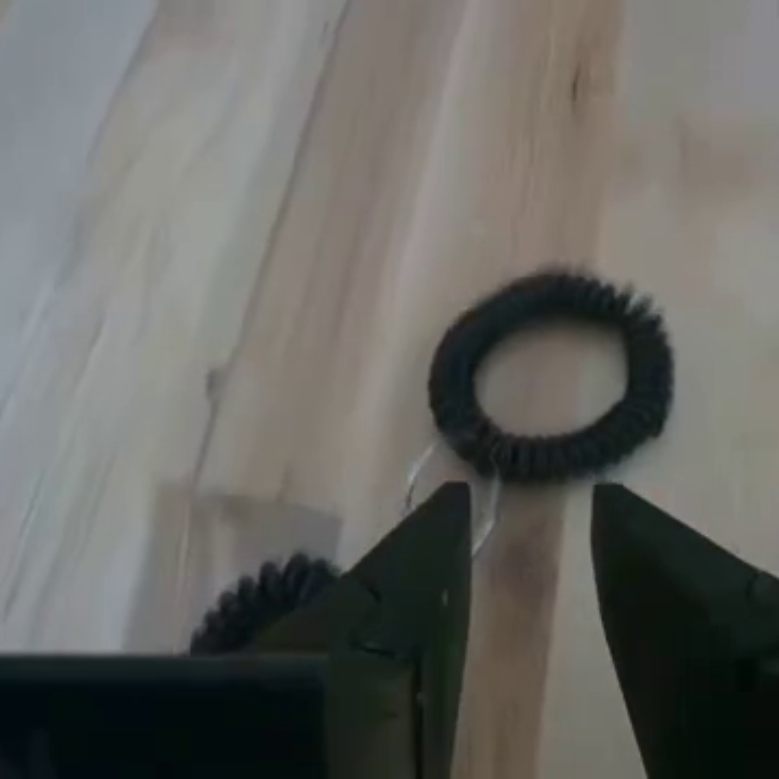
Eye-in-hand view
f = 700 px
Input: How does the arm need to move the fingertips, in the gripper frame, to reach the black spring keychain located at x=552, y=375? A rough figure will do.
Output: 1 cm to the right, 1 cm up, 5 cm forward.
